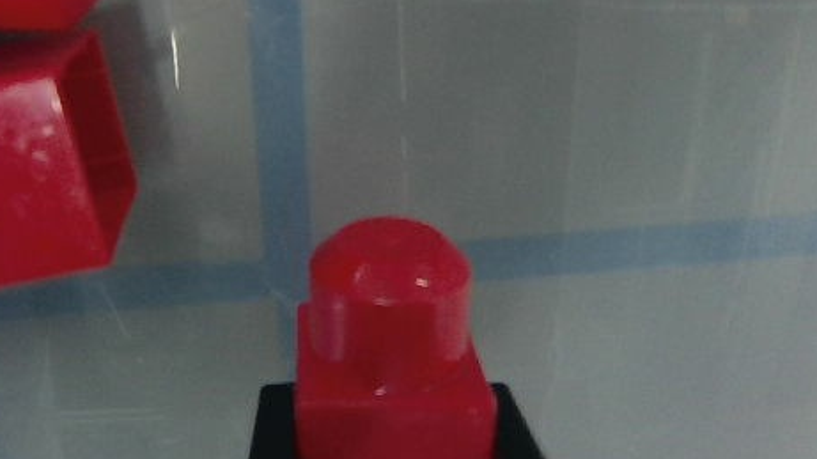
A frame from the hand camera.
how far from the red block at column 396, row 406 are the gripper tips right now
about 3.7 cm
